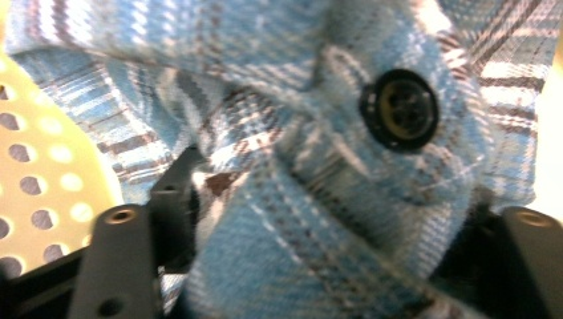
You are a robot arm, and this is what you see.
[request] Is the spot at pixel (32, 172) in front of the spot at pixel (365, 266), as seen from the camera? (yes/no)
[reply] No.
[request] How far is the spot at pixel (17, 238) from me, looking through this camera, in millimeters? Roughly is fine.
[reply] 102 millimeters.
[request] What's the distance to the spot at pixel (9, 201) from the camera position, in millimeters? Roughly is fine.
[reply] 106 millimeters.
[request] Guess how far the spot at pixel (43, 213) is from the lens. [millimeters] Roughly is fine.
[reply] 113 millimeters.
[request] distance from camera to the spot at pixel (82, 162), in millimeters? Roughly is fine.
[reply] 136 millimeters.
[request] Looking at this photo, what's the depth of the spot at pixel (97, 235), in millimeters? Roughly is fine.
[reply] 64 millimeters.
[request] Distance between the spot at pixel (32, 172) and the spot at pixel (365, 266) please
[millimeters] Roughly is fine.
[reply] 134 millimeters.
